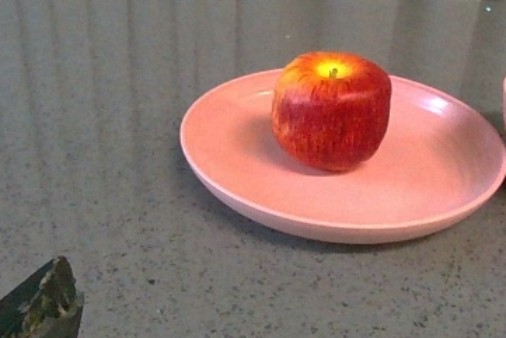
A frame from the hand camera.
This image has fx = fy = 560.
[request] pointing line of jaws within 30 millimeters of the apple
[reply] No
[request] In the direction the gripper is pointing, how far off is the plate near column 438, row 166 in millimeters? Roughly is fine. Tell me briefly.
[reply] 221 millimeters more.
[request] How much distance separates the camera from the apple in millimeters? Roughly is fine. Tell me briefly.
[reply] About 308 millimeters from the camera.
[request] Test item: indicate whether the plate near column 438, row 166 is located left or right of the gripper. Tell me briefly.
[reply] It's right for the plate near column 438, row 166.
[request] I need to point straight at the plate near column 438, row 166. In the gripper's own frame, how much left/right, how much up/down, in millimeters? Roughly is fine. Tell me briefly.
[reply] Go 110 millimeters right and 117 millimeters down.
